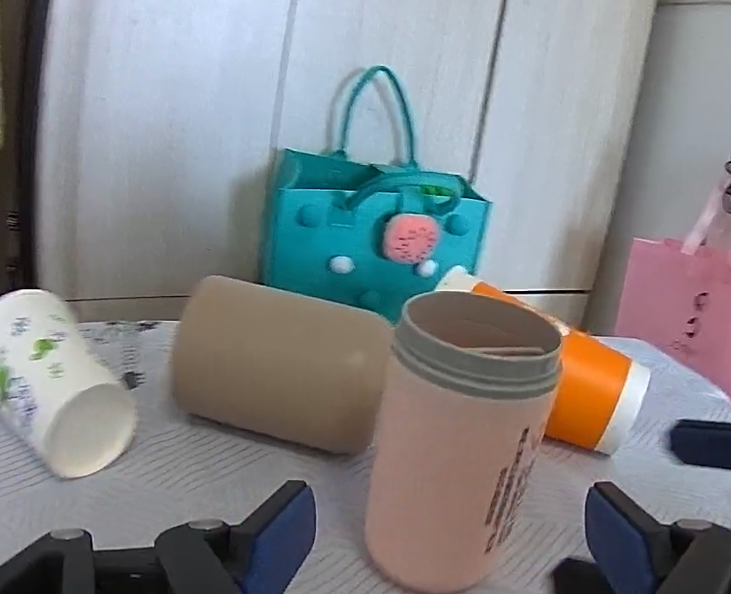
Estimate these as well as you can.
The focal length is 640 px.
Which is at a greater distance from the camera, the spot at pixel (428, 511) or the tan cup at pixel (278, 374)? tan cup at pixel (278, 374)
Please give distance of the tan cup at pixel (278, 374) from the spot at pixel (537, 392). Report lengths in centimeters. 14.0
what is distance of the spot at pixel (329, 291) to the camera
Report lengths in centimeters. 85.4
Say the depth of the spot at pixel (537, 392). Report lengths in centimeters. 20.3
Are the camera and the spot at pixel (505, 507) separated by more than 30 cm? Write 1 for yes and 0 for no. 0
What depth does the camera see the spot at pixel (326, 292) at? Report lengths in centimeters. 85.4
